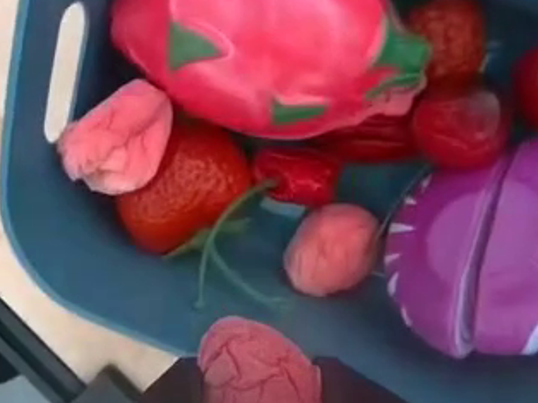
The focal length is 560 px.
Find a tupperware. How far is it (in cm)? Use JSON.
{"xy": [95, 249], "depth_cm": 15.3}
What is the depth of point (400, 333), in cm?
16.0
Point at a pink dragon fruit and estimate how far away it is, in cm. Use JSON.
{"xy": [256, 36], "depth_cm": 11.8}
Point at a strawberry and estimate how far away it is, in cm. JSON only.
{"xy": [179, 184], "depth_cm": 14.8}
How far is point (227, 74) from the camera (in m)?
0.12
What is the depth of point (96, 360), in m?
0.22
